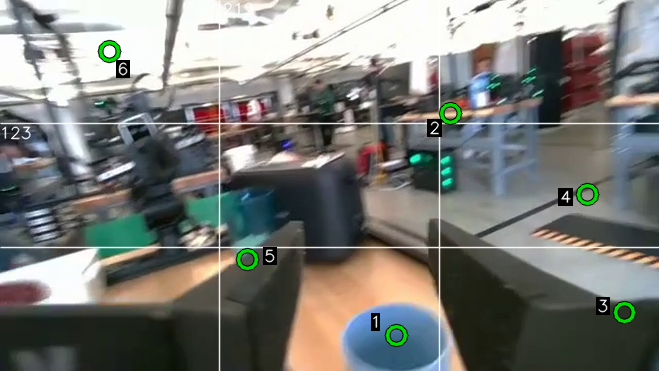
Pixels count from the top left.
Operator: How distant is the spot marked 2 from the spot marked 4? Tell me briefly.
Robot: About 1.44 m.
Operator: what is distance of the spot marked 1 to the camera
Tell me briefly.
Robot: Estimated at 0.28 m.
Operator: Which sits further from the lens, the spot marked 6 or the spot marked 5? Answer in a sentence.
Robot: It would be the spot marked 6.
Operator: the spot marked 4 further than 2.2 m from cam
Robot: Yes.
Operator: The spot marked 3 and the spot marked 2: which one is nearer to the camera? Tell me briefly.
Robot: Closer: the spot marked 3
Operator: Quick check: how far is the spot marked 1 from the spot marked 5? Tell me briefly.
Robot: Estimated: 0.24 m.
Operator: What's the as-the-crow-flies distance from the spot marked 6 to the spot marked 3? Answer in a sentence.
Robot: They're about 5.70 m apart.
